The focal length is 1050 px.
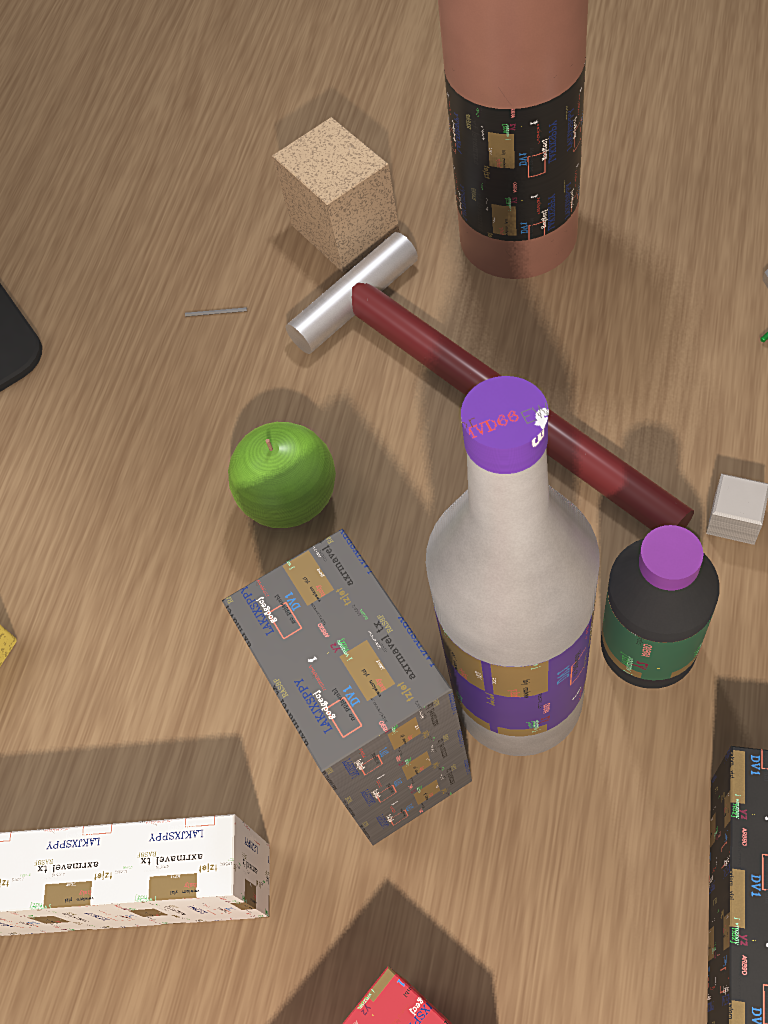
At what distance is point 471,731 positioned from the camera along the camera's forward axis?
23.94 inches

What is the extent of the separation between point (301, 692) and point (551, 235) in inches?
16.41

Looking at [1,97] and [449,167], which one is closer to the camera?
[449,167]

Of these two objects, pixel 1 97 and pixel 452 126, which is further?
pixel 1 97

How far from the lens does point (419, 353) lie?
0.729 metres

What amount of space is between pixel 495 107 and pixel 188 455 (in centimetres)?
30.6

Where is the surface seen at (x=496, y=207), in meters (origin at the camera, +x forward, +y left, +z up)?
(0.714, -0.076, 0.207)

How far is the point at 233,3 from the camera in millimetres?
968

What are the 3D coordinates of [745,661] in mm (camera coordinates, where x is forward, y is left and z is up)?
(617, -212, -88)

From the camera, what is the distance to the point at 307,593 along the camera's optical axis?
1.616 feet

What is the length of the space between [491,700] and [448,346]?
0.933ft

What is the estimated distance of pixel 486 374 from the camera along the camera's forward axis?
70.6 centimetres

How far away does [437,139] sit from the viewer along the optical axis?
33.54 inches

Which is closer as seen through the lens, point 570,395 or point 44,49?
point 570,395

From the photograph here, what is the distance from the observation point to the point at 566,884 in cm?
57.1

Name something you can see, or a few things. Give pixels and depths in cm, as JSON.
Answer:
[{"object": "box", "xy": [355, 684], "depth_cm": 46.8}, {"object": "bottle", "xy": [513, 579], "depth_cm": 42.5}]

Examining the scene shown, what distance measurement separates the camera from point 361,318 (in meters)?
0.759

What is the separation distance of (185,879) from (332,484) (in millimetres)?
260
